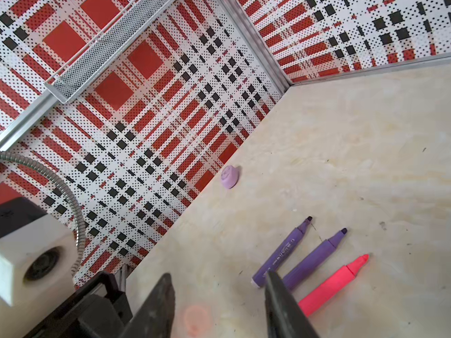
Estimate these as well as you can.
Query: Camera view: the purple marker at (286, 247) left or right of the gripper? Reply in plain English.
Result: With the gripper as reference, the purple marker at (286, 247) sits to the right.
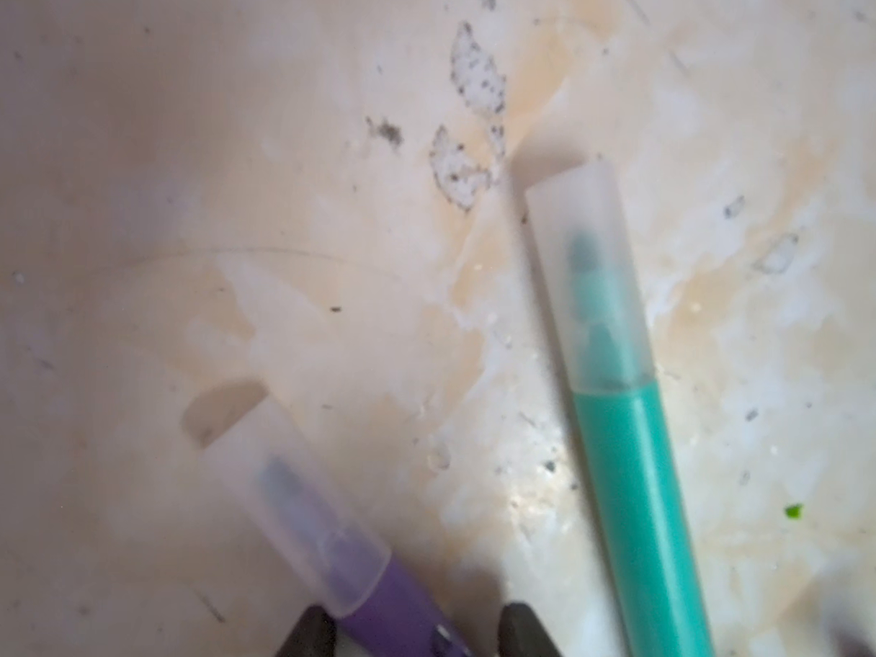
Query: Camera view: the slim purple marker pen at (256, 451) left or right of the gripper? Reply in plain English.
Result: With the gripper as reference, the slim purple marker pen at (256, 451) sits to the left.
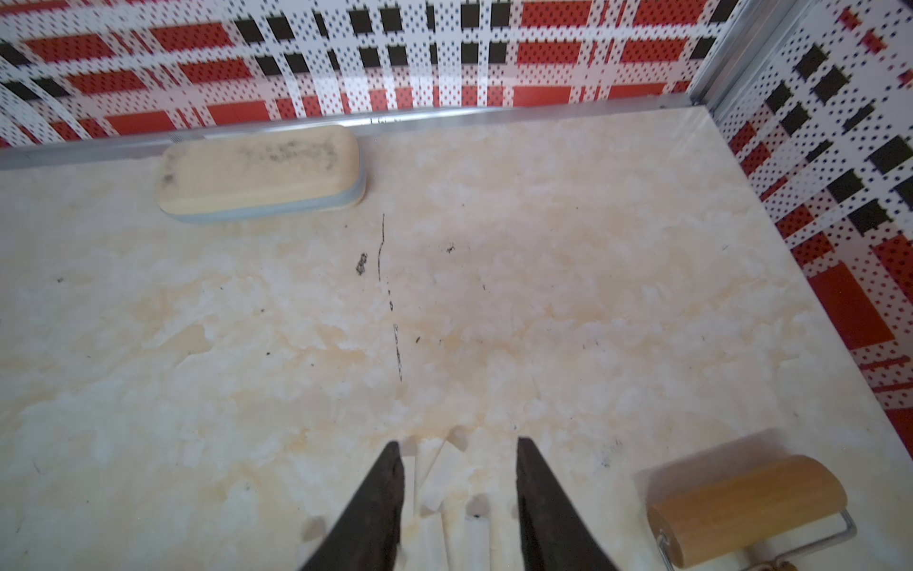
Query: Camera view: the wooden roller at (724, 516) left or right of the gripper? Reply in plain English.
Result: With the gripper as reference, the wooden roller at (724, 516) sits to the right.
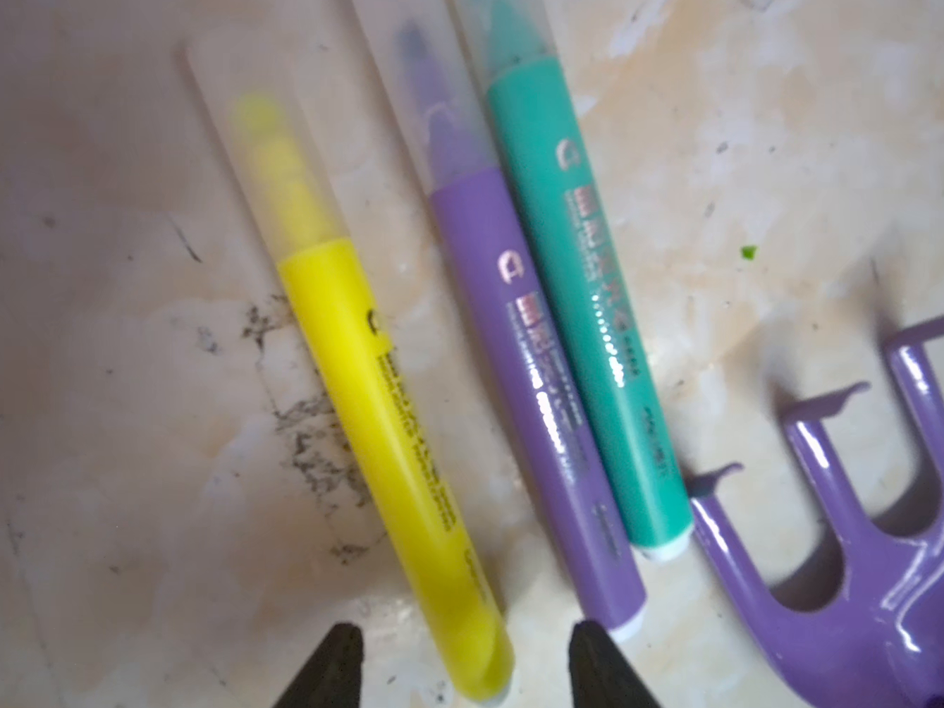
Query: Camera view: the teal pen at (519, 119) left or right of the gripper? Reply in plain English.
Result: With the gripper as reference, the teal pen at (519, 119) sits to the right.
